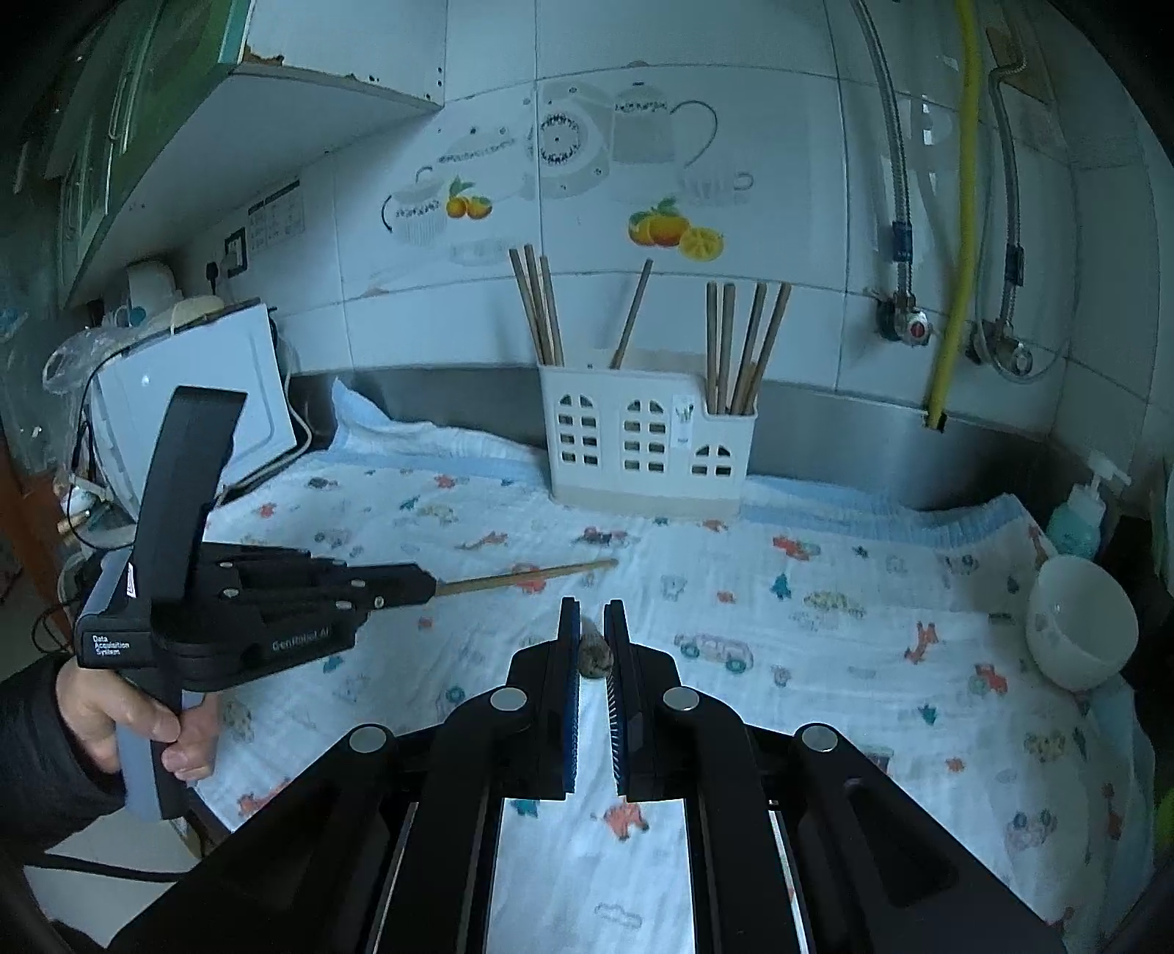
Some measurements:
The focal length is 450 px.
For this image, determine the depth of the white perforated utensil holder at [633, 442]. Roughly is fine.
The white perforated utensil holder at [633, 442] sits about 40 cm away.

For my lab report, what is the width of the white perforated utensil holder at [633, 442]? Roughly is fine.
Somewhere near 19 cm.

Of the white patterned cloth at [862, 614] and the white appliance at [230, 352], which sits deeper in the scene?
The white appliance.

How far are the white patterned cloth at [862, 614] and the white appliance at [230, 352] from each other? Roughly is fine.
Roughly 79 cm.

